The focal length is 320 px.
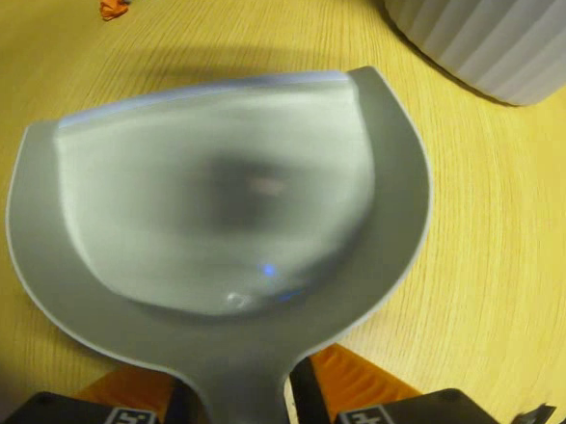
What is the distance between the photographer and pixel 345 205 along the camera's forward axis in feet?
0.48

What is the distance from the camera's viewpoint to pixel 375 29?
0.20 meters

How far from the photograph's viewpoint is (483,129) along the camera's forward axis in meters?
0.18

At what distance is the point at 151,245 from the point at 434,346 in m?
0.16

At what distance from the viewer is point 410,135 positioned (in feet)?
0.45

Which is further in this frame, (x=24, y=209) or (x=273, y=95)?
(x=273, y=95)

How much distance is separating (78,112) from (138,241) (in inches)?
3.81

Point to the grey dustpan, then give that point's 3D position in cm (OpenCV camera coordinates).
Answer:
[215,205], at (-3.2, -0.3, 14.4)

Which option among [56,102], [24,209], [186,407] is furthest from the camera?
[56,102]

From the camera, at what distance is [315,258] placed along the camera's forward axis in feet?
0.46

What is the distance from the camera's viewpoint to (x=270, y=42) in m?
0.18

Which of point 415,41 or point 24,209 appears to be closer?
point 24,209

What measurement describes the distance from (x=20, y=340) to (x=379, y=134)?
0.24 m

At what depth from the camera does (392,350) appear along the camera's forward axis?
0.14m

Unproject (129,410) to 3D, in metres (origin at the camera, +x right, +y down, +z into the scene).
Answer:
(-0.042, 0.067, 0.064)

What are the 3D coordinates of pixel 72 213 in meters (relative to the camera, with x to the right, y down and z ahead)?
(-0.111, 0.002, 0.136)

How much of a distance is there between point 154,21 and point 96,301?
0.23 m

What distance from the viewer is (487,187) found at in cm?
16.6

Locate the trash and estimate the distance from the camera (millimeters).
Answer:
[117,0], 168 millimeters
